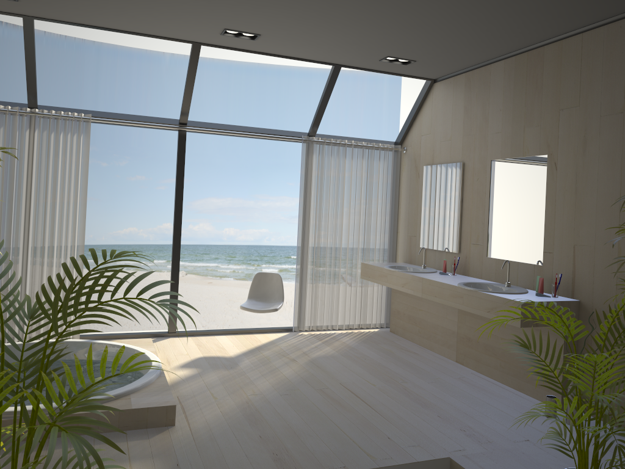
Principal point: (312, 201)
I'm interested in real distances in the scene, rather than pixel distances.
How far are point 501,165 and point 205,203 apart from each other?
469 inches

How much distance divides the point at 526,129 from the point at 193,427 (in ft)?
11.0

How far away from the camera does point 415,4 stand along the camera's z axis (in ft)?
12.0

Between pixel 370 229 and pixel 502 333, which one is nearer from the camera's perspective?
pixel 502 333

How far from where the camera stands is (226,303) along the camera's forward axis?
15.8 m

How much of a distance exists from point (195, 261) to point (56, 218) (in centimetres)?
1085

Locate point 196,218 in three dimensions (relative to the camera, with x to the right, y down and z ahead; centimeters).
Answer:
(-335, 49, 1555)

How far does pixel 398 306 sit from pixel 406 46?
279cm

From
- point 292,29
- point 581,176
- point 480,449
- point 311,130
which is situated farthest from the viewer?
point 311,130

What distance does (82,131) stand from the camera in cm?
494

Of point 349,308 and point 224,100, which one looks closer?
point 349,308

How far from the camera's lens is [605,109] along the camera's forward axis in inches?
148

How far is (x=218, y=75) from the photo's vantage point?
1570 centimetres

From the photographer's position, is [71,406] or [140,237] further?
[140,237]

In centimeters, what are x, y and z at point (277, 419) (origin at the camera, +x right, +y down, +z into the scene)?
(-22, 137, 340)

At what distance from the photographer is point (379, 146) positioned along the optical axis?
19.9 feet

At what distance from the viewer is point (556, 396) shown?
3.85 m

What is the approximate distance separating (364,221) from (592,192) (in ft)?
8.55

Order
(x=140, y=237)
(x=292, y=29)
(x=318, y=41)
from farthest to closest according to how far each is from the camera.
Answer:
(x=140, y=237), (x=318, y=41), (x=292, y=29)

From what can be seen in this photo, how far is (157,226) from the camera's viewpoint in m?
15.2

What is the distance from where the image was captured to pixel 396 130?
1629 cm

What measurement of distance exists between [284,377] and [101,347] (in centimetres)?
153

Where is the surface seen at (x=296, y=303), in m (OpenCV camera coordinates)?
(-0.17, 1.08, 5.73)
